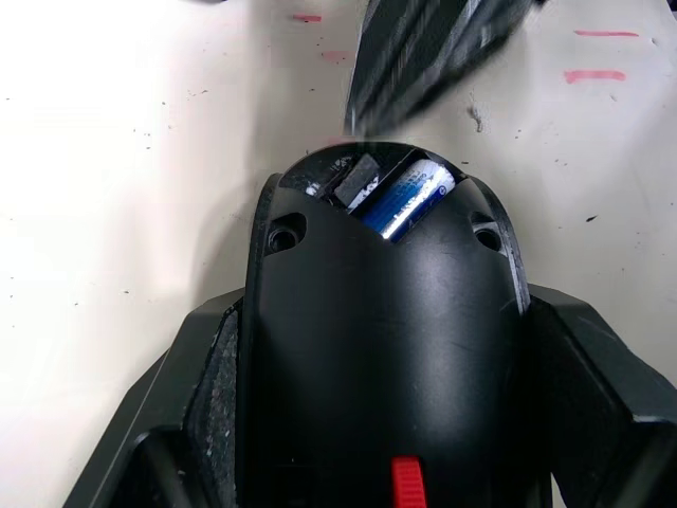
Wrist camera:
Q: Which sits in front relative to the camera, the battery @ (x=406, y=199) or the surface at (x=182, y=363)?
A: surface at (x=182, y=363)
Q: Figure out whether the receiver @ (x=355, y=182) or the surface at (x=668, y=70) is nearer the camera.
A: receiver @ (x=355, y=182)
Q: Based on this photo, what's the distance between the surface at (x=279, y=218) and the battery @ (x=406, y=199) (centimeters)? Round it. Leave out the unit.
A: 3
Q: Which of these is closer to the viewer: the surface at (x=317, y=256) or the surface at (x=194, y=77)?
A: surface at (x=317, y=256)
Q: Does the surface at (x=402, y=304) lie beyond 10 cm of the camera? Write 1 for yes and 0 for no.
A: 0
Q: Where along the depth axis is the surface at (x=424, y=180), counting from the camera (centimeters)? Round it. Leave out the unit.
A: 9
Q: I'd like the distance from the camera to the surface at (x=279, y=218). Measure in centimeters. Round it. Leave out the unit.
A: 9
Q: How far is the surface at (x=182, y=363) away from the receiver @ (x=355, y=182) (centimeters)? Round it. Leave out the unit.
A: 5
